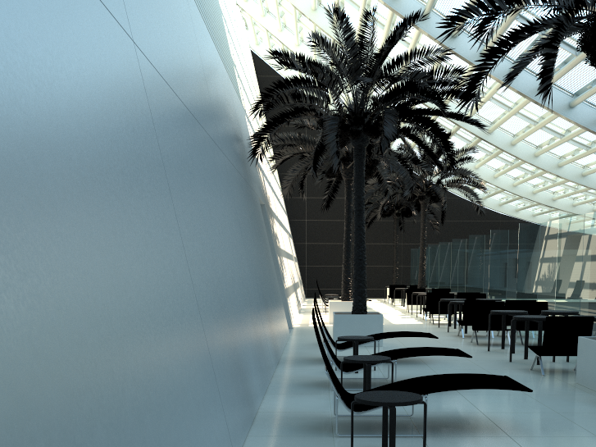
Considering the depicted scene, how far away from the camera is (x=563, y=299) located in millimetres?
14184

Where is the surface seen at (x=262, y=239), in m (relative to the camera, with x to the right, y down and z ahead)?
(-0.72, 0.35, 14.96)

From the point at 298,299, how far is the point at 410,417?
65.3 ft

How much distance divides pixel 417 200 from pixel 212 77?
17868 mm

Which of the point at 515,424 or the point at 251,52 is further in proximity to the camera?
the point at 251,52

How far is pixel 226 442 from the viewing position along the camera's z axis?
209 inches

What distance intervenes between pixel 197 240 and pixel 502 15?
17.7ft

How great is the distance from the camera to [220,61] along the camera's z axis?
1493 cm

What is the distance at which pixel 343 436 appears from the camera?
20.9 feet

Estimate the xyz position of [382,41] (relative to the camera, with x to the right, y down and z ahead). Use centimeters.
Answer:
(280, -586, 2514)

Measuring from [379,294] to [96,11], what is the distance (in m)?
35.5

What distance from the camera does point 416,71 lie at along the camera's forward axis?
13651 mm

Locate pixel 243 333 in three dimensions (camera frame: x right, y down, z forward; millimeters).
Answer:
(-620, 1218, 7970)

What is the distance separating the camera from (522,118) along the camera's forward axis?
24.1 meters

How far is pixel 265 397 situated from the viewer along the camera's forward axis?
27.7 feet

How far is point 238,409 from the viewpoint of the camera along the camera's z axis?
631 centimetres

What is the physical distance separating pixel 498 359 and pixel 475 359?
0.40m

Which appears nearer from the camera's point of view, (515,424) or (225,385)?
(225,385)

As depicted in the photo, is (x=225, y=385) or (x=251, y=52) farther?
(x=251, y=52)

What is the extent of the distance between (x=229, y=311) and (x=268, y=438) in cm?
149

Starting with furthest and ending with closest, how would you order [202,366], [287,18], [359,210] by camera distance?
[287,18] > [359,210] > [202,366]

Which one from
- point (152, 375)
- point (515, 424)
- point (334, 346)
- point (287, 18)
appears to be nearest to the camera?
point (152, 375)

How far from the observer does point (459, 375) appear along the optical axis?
7.15 metres
